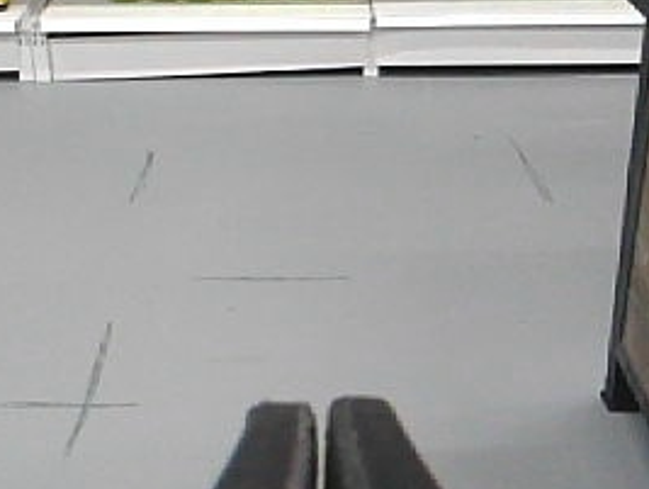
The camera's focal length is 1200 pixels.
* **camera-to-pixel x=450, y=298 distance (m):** 2.1
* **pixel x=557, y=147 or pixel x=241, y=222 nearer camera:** pixel x=241, y=222
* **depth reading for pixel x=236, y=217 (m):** 2.4
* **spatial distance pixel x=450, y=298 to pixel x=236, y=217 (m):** 0.5
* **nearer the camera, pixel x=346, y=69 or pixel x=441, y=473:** pixel x=441, y=473
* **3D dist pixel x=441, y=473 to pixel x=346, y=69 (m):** 1.7
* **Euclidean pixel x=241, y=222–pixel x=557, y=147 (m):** 0.8
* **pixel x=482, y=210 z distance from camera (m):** 2.4
